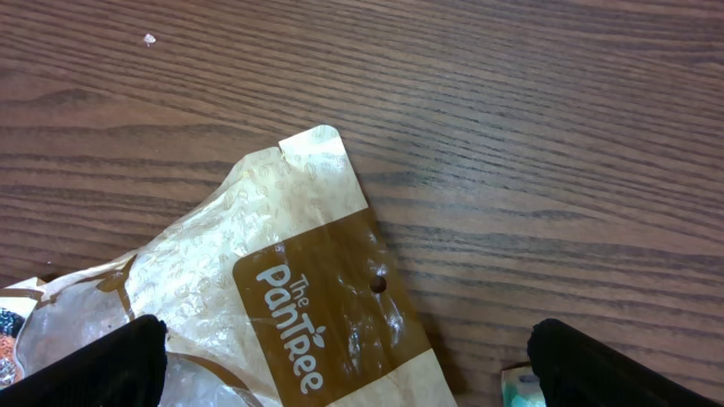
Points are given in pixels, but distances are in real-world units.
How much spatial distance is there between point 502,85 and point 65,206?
0.234 m

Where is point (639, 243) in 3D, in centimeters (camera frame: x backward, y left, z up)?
(-16.8, -13.0, -1.9)

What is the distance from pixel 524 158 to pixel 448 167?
0.117 ft

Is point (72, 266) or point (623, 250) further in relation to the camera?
point (72, 266)

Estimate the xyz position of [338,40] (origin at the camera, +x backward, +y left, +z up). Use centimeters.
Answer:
(-18.1, 1.0, 8.0)

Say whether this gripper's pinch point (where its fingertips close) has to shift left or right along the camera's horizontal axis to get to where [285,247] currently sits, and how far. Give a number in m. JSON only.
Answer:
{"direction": "left", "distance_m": 0.031}

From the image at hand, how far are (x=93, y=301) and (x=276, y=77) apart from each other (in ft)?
0.428

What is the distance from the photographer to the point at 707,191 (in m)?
0.165

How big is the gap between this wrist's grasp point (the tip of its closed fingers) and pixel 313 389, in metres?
0.069

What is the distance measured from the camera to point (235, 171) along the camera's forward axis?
169mm

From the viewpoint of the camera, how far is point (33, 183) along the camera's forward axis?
19.6 centimetres

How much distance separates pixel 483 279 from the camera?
6.86 inches

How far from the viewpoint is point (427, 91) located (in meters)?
0.177

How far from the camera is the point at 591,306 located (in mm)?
170

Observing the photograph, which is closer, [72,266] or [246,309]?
[246,309]

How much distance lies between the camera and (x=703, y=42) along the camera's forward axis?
16.6 cm

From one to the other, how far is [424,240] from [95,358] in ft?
0.444

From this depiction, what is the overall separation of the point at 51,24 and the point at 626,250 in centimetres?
31.3

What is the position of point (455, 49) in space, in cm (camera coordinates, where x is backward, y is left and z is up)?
(-17.6, -4.6, 7.4)

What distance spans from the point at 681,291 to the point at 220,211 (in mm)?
211

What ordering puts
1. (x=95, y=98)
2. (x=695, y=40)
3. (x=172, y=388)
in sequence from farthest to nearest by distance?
(x=95, y=98)
(x=695, y=40)
(x=172, y=388)

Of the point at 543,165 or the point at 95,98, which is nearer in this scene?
the point at 543,165

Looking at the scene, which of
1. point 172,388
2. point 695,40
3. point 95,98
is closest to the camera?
point 172,388

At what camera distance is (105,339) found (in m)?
0.076

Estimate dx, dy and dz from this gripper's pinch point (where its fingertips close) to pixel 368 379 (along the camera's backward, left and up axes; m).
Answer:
(-0.058, -0.004, -0.039)

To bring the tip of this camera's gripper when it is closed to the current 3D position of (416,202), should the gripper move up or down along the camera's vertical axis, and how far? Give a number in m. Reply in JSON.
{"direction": "up", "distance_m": 0.034}

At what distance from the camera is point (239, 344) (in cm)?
14.7
